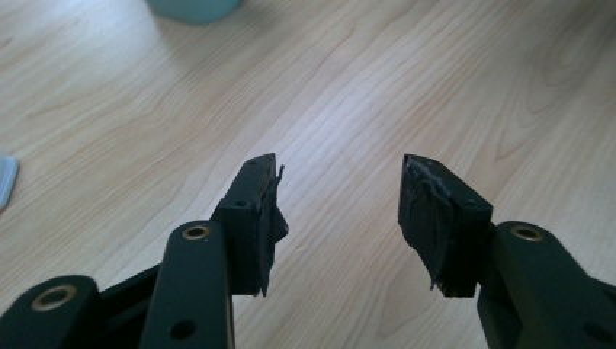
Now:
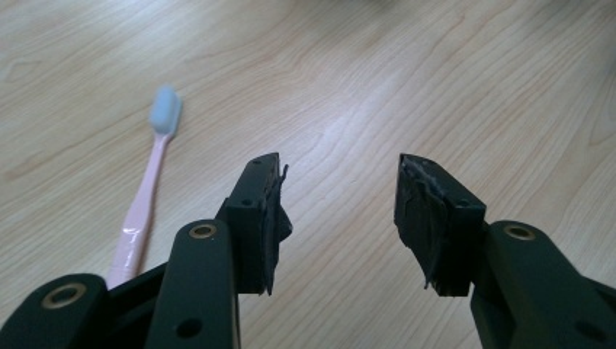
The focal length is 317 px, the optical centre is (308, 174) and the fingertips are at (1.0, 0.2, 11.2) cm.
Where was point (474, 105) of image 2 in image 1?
[364, 128]
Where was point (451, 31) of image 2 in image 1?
[339, 46]
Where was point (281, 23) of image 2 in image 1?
[143, 61]
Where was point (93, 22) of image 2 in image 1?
out of view
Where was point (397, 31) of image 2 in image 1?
[277, 53]
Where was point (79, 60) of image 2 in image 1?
out of view
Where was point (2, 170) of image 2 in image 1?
out of view
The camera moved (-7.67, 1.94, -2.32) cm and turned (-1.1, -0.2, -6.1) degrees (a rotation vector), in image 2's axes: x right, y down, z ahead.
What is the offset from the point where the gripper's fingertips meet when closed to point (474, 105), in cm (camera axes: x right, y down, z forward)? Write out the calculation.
Match in image 1: (364, 128)
Lens distortion: small
With the camera's turn undone = (364, 128) rotated by (1.1, 0.2, 6.1) degrees = (370, 128)
Shift in x = 370 - 474 = -104 px
Pixels from centre = 370 - 308 = 62 px
Depth = (focal length × move right - pixels from centre × move ahead) / shift = (317 × (-7.67) - 62 × (-2.32)) / (-104) = (-2431.39 - (-143.84)) / (-104) = -2287.55 / (-104) = 22.0 cm
Right of the camera = (x - centre x) × depth / focal length = (474 - 308) × 22.0 / 317 = 11.5 cm
Down from the camera = (y - centre y) × depth / focal length = (105 - 174) × 22.0 / 317 = -4.8 cm
Offset = (right, down, depth) - fingertips = (11.5, -4.8, 22.0) - (1.0, 0.2, 11.2) = (10.5, -5.0, 10.8) cm
Between the fingers? no
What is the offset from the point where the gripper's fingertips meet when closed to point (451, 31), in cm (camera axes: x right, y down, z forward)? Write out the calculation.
Match in image 1: (339, 46)
Lens distortion: small
With the camera's turn undone = (339, 46) rotated by (1.1, 0.2, 6.1) degrees = (354, 43)
Shift in x = 354 - 451 = -97 px
Pixels from centre = 354 - 308 = 46 px
Depth = (focal length × move right - pixels from centre × move ahead) / shift = (317 × (-7.67) - 46 × (-2.32)) / (-97) = (-2431.39 - (-106.72)) / (-97) = -2324.67 / (-97) = 24.0 cm
Right of the camera ≈ 10.9 cm
Down from the camera ≈ -10.9 cm
Offset = (right, down, depth) - fingertips = (10.9, -10.9, 24.0) - (1.0, 0.2, 11.2) = (9.9, -11.1, 12.8) cm
Between the fingers? no
